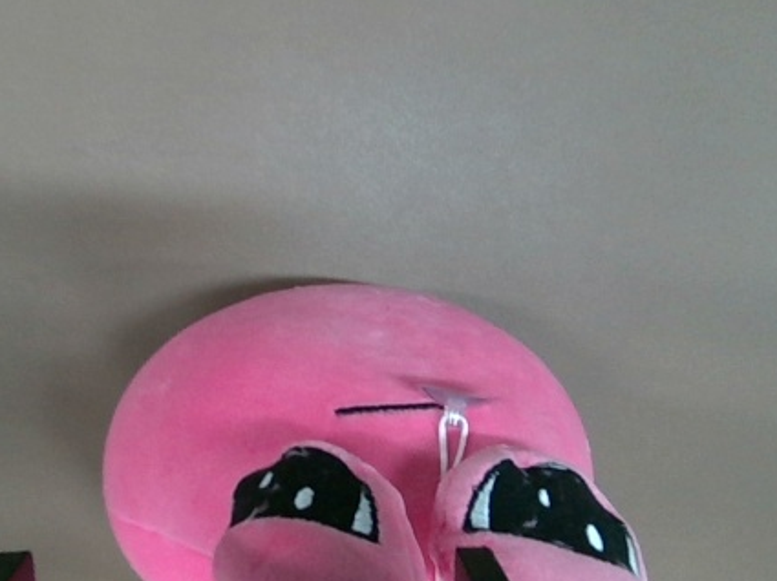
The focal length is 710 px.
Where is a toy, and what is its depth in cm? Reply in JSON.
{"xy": [322, 437], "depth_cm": 21.9}
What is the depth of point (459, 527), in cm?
18.7
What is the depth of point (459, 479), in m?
0.199
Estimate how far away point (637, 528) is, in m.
0.359
